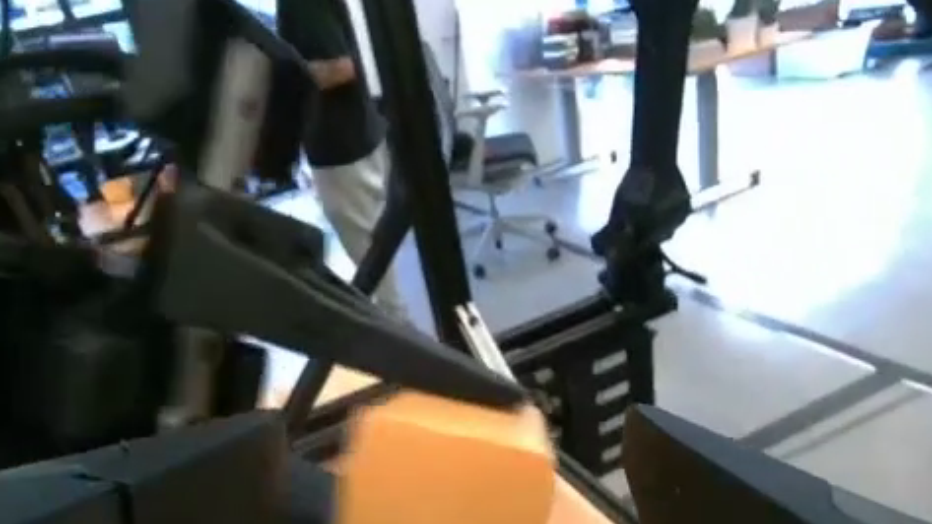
How far off are the gripper fingertips from the block at 446,465? Round it.
Answer: 1 cm
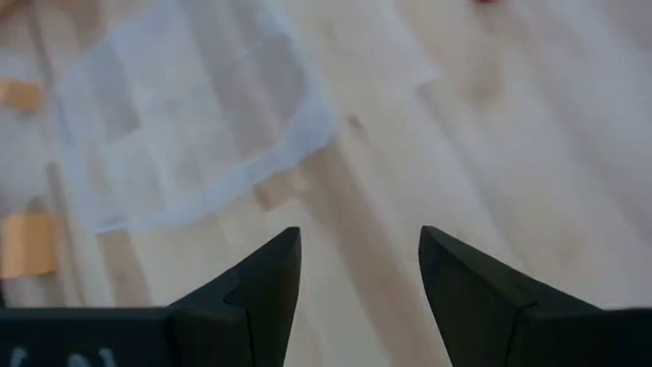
How far off are the gripper fingertips from the orange block at 31,232? Round it.
Answer: 40 cm
